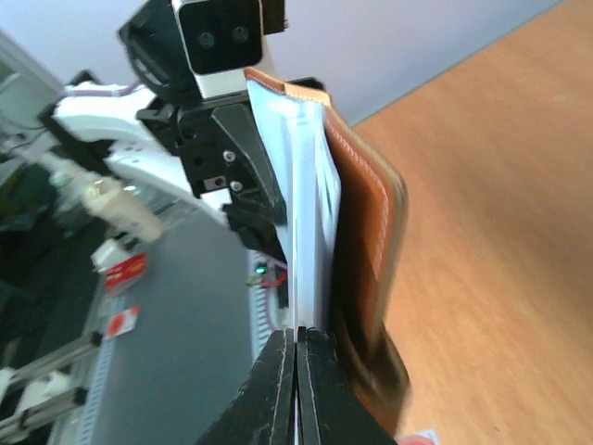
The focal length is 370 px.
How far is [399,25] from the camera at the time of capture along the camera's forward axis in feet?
2.188

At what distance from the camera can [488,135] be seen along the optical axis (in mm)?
522

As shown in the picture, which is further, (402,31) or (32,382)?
(32,382)

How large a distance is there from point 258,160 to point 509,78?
554 mm

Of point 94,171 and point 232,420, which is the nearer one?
point 232,420

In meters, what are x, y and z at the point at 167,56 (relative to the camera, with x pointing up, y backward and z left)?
(0.120, -0.265, 0.093)

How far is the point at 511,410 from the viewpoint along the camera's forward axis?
326 mm

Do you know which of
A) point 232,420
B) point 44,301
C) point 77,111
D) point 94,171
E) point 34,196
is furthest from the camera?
point 34,196

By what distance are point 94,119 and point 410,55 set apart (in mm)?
580

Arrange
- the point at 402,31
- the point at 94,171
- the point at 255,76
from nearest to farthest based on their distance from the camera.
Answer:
1. the point at 255,76
2. the point at 94,171
3. the point at 402,31

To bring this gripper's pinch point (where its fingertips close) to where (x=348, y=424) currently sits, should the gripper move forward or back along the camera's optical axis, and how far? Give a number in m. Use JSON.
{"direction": "back", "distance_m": 0.042}

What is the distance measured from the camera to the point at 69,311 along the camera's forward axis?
2.732 meters

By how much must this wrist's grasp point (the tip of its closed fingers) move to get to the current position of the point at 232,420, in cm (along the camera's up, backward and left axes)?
(0.4, 4.1, 1.0)

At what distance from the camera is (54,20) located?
594 mm

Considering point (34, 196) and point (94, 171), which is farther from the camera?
point (34, 196)

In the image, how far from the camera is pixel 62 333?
2593 millimetres

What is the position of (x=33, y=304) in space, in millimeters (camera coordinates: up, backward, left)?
(-745, -3171, 2288)

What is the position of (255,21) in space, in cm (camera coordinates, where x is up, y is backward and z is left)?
(10.2, -18.7, 2.0)

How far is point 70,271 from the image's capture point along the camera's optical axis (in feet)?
10.384

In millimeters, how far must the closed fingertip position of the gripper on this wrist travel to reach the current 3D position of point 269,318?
459

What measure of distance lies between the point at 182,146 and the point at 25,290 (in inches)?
160.21

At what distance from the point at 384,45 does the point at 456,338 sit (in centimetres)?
54.9

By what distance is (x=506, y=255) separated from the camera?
1.342ft

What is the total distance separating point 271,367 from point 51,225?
15.711 ft

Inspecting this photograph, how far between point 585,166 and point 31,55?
0.851 m

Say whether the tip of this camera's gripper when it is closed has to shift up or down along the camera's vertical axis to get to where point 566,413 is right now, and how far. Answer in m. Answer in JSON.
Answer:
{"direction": "down", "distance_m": 0.130}

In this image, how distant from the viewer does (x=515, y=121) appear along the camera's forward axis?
0.509m
